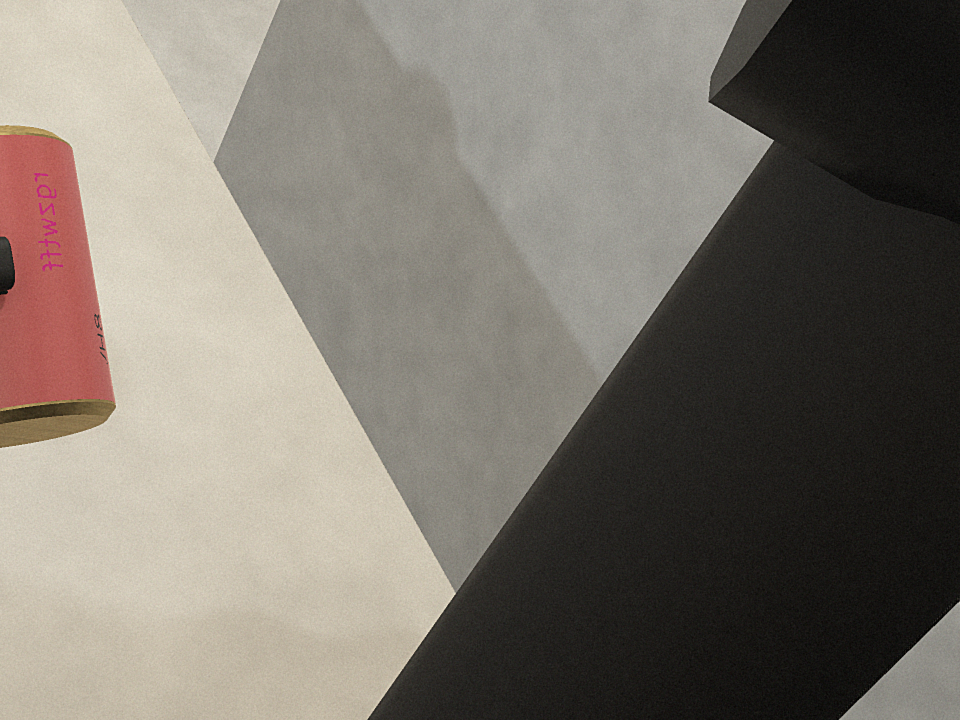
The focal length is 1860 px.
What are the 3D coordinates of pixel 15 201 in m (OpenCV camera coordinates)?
(-0.169, -0.058, 0.677)

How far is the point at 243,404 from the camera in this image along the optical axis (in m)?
0.937

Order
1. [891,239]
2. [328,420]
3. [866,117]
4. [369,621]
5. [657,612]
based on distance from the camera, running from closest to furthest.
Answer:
[866,117] → [891,239] → [657,612] → [369,621] → [328,420]

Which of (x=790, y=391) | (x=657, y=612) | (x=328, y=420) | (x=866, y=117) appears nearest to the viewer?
(x=866, y=117)

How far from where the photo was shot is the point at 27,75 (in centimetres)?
102.0

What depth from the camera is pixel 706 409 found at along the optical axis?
0.330 metres

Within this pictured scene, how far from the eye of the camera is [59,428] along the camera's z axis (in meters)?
0.704

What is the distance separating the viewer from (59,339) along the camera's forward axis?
2.214 ft

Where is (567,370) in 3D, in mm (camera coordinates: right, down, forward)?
(65, 8, 1388)

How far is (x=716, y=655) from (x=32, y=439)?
16.96 inches

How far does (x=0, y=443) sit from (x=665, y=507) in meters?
0.431

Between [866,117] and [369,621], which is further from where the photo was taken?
[369,621]

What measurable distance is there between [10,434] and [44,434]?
0.020 m

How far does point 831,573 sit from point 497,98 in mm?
1094

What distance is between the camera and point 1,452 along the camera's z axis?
86.4cm

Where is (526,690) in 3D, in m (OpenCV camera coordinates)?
(0.010, 0.068, 0.381)

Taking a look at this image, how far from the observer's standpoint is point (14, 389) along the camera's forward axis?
66.3cm

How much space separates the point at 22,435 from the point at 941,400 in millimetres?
474

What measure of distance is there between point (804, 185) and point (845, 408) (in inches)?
1.48

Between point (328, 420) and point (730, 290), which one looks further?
point (328, 420)

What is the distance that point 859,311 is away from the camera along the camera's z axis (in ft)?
0.983

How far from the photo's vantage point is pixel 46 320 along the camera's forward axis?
673 mm

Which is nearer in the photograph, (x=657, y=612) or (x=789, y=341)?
(x=789, y=341)
